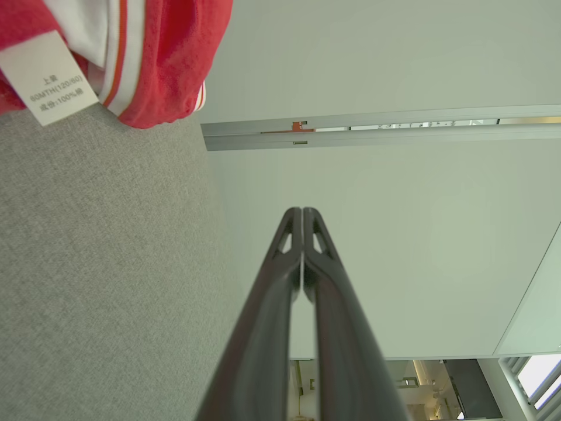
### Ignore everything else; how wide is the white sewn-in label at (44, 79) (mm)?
27

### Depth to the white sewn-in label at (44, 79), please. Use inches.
4.5

